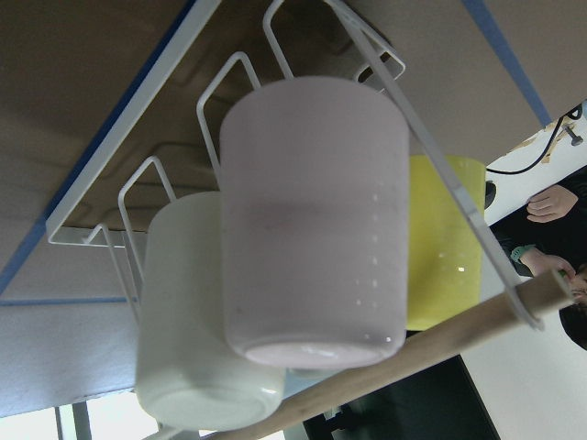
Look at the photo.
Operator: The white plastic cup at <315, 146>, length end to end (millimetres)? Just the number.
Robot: 92
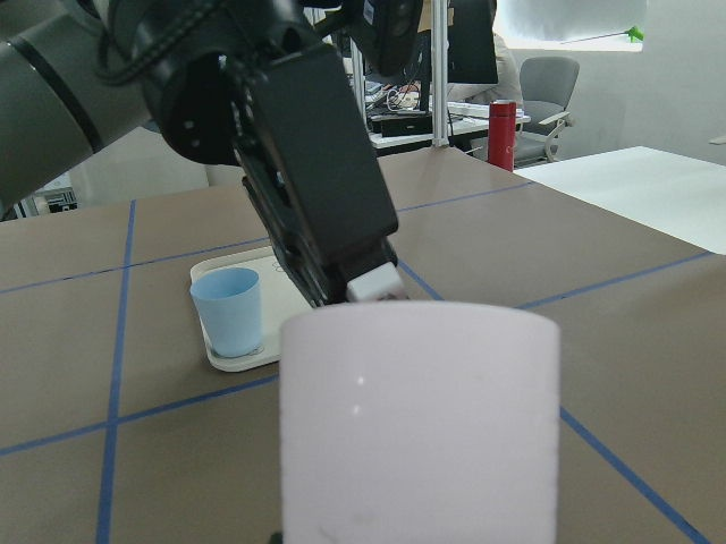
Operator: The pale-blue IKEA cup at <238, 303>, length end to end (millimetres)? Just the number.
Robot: 107
